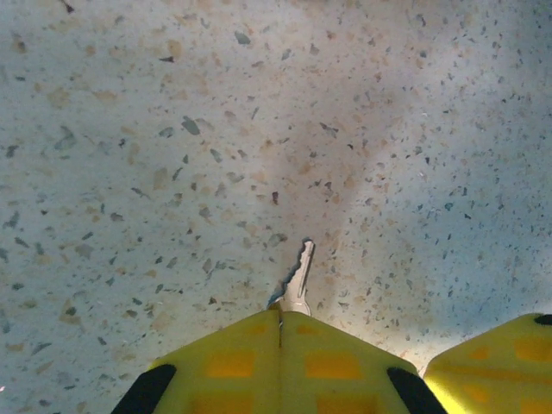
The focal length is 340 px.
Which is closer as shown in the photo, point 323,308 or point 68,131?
point 68,131

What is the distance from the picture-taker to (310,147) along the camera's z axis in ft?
0.32

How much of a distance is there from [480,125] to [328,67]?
0.07 m

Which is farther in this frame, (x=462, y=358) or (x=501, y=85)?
(x=501, y=85)

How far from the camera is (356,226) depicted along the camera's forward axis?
4.24 inches

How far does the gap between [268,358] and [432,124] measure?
0.10 m

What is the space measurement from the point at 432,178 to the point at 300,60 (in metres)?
0.06

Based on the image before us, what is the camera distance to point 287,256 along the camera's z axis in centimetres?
9.8

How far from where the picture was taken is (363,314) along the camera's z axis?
0.11m

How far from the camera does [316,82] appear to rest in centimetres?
9.6

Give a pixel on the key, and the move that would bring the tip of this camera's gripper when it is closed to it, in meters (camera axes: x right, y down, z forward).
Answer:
(300, 274), offset (0.006, -0.014, 0.008)

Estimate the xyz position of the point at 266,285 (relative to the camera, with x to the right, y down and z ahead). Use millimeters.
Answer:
(-3, 23, 97)

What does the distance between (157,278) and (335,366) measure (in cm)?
4.7

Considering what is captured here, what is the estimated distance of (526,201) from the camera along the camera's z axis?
146 millimetres

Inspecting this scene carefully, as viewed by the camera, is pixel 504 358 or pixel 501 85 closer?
pixel 504 358

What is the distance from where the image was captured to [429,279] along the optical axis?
12.5 centimetres

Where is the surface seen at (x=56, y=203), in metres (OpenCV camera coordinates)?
(-0.048, -0.001, 0.073)

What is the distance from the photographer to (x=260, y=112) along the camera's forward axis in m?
0.09
